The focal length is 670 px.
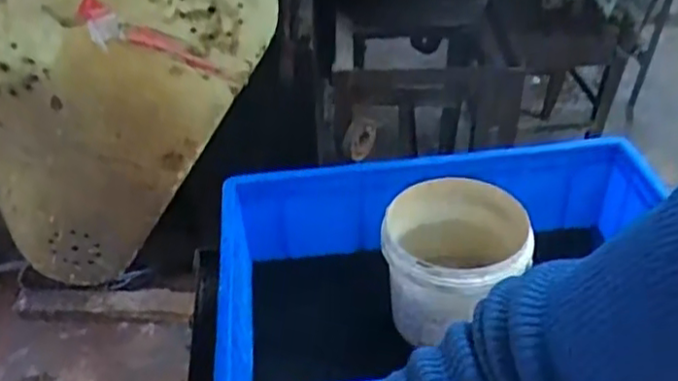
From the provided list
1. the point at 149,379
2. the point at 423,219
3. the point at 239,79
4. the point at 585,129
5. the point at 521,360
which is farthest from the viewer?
the point at 585,129

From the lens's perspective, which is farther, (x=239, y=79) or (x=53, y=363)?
(x=53, y=363)

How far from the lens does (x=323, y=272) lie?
0.862 m

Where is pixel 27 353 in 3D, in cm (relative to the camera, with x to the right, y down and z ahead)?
(-72.2, 37.7, 155.7)

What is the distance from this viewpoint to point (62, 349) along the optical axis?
1.671m

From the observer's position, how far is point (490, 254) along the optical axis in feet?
2.849

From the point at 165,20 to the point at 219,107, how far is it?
194 millimetres

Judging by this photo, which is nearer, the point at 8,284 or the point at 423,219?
the point at 423,219

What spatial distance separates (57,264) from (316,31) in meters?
0.753

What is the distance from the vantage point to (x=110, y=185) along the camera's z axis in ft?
4.465

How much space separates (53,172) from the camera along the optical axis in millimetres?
1337

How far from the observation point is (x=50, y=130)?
127.7cm

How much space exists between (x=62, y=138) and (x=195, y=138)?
25.5 cm

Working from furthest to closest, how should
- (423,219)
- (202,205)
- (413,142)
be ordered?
(413,142), (202,205), (423,219)

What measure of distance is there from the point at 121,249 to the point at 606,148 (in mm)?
1020

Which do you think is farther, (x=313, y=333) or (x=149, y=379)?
(x=149, y=379)

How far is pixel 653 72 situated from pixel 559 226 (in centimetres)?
184.5

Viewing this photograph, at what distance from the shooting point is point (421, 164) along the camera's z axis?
0.884m

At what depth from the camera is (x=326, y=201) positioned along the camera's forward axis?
0.896 meters

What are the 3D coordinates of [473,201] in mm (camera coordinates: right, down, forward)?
(159, 13, 795)

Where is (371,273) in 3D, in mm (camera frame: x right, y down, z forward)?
(40, 102, 822)

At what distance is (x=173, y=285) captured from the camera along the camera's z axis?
5.483 ft

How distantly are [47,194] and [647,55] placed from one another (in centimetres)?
208.2
